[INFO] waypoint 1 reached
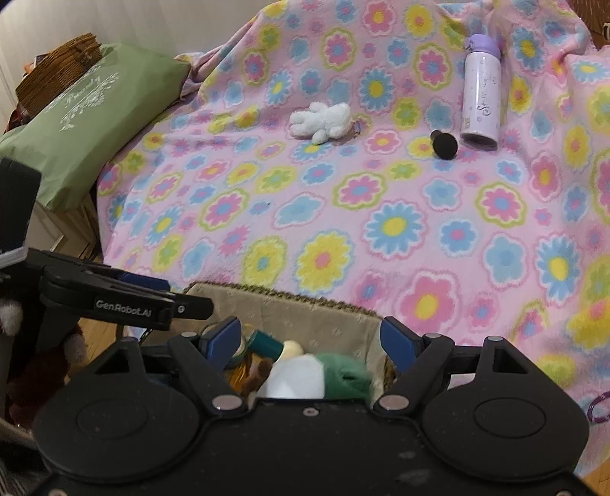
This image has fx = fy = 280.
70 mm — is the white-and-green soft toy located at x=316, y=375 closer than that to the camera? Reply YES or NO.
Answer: NO
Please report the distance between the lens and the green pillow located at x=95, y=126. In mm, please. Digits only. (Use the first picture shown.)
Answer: 404
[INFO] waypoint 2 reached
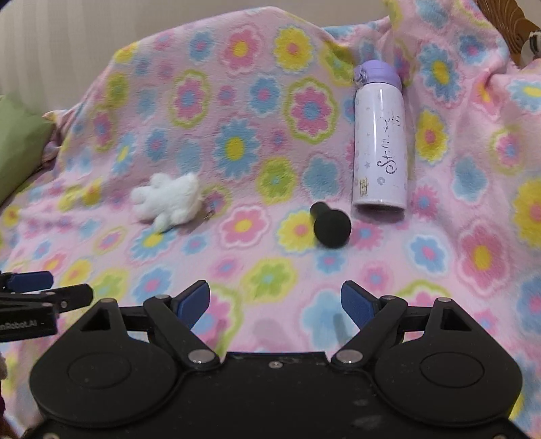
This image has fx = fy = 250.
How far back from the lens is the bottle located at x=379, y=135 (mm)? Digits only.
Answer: 243
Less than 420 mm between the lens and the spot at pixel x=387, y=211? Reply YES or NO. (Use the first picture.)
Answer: YES
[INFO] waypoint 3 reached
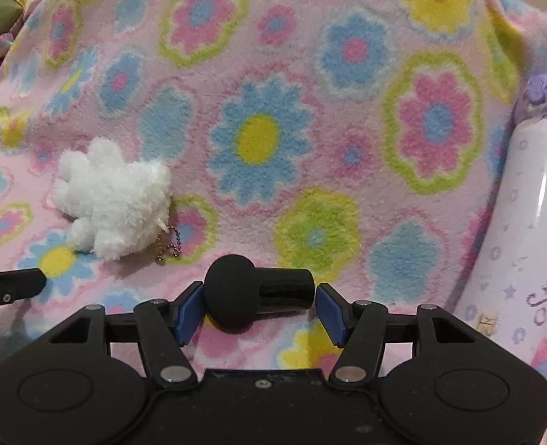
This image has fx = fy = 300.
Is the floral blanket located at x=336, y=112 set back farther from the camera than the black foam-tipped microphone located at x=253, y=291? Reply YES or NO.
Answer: YES
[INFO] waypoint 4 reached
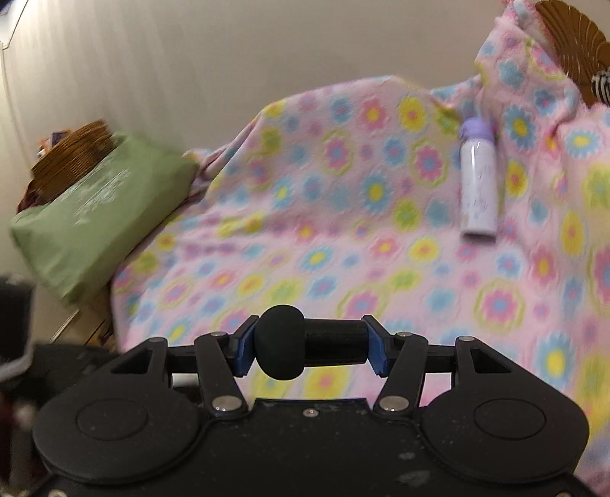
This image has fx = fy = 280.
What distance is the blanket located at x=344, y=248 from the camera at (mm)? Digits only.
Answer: 489
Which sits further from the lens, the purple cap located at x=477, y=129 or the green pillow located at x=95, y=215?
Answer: green pillow
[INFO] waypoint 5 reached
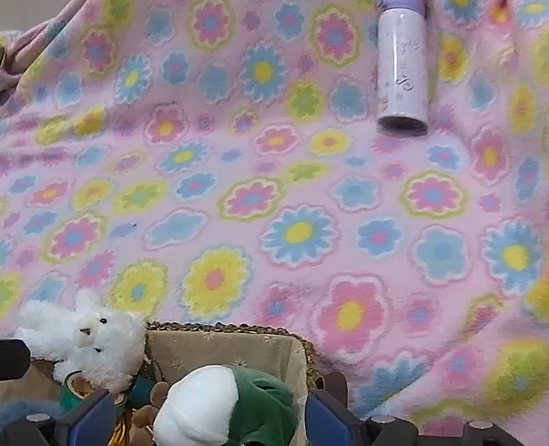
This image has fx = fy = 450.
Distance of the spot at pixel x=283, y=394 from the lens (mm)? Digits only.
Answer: 232
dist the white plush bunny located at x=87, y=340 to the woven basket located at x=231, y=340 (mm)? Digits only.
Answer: 104
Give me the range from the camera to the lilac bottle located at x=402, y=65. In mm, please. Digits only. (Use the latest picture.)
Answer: 495
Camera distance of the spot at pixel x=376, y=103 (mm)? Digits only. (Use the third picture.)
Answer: 149
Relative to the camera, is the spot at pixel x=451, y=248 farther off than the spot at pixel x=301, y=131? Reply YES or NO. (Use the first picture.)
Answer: NO
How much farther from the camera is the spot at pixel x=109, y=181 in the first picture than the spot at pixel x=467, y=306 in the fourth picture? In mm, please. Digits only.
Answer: 152
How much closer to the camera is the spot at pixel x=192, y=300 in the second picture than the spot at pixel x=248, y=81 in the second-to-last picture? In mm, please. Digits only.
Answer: 427
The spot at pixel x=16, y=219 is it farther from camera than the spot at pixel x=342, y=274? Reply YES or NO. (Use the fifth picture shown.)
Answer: YES
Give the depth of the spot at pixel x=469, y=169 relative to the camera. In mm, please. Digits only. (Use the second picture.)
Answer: 197
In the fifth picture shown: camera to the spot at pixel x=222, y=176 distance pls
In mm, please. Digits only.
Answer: 494
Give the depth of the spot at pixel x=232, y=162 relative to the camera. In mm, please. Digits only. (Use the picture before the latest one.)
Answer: 588
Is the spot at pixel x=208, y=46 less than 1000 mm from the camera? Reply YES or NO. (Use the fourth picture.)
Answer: YES
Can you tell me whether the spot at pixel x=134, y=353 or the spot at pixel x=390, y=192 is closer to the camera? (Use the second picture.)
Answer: spot at pixel x=134, y=353
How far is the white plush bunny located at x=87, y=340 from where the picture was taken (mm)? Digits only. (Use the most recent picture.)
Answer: 285
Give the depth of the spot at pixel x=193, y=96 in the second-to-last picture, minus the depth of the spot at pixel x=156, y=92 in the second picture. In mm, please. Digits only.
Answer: 291
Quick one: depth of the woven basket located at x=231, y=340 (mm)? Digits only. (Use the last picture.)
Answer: 315
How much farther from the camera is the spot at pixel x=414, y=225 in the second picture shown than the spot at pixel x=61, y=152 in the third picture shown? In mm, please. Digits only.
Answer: 37
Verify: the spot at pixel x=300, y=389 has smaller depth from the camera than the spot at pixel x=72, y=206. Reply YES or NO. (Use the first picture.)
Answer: YES
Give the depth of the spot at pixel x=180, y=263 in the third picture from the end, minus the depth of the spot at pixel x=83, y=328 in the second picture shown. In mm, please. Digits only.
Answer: 115
